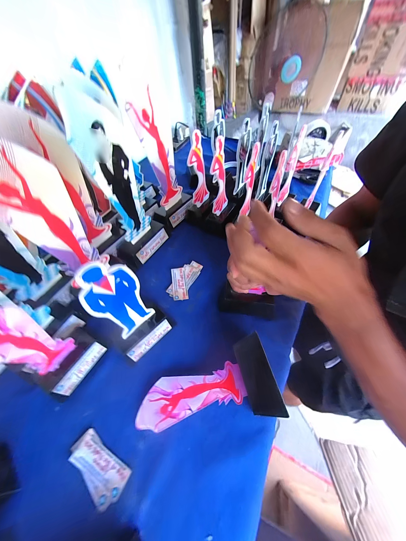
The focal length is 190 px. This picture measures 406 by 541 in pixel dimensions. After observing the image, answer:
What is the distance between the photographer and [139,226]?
429mm

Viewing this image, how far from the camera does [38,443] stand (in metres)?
0.27

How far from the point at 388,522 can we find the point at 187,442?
36.9cm

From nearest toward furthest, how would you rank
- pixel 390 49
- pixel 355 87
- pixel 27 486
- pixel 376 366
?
pixel 376 366, pixel 27 486, pixel 390 49, pixel 355 87

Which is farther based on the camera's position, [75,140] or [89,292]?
[75,140]

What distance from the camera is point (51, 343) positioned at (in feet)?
0.87

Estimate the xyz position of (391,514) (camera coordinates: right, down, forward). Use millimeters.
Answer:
(317, 410, 316)

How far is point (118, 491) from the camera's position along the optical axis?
23.3 cm

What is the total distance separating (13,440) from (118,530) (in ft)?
0.63

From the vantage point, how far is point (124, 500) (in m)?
0.23

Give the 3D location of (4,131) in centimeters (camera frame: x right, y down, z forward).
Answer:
(-26.0, -18.3, 24.7)

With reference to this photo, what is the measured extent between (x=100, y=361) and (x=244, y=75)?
252.4 cm

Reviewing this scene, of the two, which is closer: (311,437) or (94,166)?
(94,166)

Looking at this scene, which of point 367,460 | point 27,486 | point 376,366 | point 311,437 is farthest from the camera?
point 311,437

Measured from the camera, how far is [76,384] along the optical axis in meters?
0.30

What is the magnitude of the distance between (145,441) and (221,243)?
39.3 centimetres

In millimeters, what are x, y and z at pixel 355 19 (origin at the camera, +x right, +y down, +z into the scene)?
(1164, -1925, 1439)

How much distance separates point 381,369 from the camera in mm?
188

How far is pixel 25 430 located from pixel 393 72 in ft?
9.56

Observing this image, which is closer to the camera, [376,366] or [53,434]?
[376,366]

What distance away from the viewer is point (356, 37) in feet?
4.96

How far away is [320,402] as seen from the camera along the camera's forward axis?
1.648 ft

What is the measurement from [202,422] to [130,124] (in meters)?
0.50
